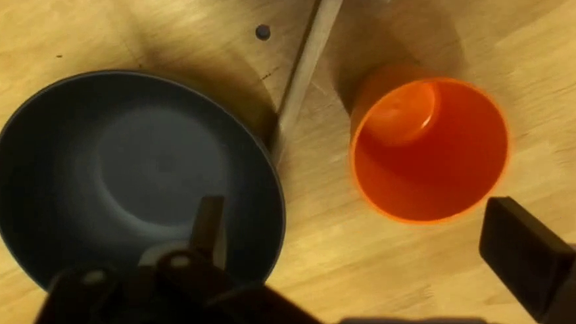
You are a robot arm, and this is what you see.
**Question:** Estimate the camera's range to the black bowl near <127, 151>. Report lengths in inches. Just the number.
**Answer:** 13.0

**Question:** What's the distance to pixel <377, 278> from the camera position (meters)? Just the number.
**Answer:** 0.373

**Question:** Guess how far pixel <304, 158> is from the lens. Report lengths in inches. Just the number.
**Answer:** 13.1

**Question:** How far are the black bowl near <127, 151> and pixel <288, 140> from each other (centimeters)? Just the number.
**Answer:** 11.2

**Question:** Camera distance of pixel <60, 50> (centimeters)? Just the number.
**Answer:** 30.3

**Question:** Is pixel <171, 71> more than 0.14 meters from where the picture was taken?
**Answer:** yep

